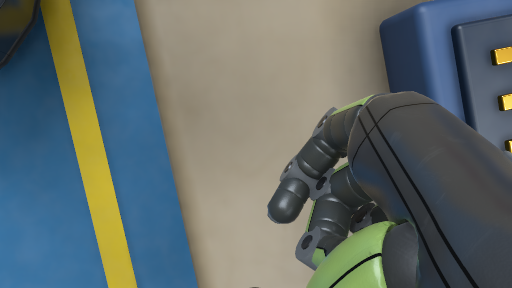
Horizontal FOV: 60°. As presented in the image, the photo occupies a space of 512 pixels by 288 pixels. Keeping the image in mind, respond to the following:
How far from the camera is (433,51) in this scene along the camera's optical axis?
22.5 centimetres

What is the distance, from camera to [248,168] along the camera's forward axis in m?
0.26

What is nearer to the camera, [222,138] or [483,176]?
[483,176]

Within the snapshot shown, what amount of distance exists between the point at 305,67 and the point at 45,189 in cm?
86.8

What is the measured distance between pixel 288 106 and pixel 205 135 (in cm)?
5.1

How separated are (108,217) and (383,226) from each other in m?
0.97

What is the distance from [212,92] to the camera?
0.25 meters

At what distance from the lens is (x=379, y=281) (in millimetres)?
93

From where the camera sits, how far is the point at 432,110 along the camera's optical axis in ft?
0.40

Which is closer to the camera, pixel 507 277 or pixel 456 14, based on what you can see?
pixel 507 277

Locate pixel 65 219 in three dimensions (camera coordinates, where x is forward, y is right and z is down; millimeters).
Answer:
(976, -416, 165)

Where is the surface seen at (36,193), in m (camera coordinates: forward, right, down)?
(0.962, -0.472, 0.107)

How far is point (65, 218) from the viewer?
0.98 m

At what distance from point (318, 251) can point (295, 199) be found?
3.2 cm

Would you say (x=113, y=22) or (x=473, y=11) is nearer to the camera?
(x=473, y=11)

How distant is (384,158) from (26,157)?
0.99 metres

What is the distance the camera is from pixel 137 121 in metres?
1.00

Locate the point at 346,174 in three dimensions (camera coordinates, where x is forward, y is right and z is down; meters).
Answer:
(0.173, 0.035, 0.012)

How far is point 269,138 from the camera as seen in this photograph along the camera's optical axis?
25.6 cm

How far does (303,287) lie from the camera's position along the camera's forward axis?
0.26m

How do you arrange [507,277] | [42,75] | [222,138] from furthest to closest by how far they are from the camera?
[42,75]
[222,138]
[507,277]

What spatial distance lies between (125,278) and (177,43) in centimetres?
87.5

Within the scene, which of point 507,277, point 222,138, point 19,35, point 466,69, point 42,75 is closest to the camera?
point 507,277
